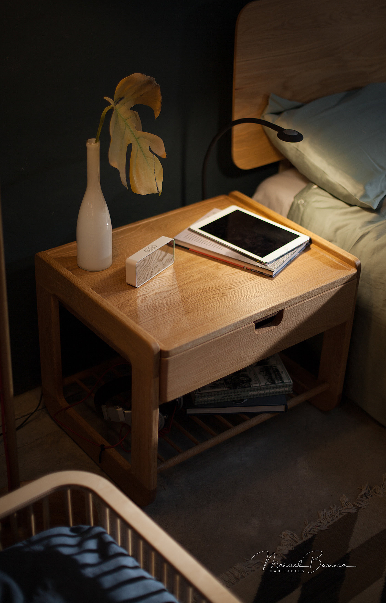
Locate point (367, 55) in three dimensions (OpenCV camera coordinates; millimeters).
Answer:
(586, -828, 1817)

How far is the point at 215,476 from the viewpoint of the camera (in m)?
1.41

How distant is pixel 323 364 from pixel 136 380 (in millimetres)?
679

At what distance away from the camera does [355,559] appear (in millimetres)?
1210

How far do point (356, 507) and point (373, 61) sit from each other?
4.71 ft

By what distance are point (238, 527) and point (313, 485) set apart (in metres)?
0.24

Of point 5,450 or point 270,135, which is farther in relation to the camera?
point 270,135

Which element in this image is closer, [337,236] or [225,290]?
[225,290]

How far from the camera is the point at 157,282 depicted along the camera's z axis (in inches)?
50.3

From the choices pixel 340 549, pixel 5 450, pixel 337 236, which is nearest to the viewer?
pixel 5 450

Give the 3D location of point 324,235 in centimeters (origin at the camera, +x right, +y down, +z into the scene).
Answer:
(38, -19, 157)

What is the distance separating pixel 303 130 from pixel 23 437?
47.4 inches

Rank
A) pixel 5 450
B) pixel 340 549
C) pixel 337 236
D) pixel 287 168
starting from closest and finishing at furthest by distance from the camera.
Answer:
pixel 5 450 < pixel 340 549 < pixel 337 236 < pixel 287 168

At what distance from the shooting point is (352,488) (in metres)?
1.38

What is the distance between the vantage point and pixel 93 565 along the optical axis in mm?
725

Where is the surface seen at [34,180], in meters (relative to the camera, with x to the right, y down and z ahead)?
(-0.41, -0.31, 1.39)

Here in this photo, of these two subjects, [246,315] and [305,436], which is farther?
[305,436]

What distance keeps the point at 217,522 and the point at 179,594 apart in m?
0.52

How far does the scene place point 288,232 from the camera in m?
1.45

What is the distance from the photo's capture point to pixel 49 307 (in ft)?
4.53

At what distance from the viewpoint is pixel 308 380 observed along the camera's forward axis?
1671 millimetres

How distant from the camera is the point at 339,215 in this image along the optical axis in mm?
1567

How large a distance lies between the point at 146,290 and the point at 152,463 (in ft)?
1.29
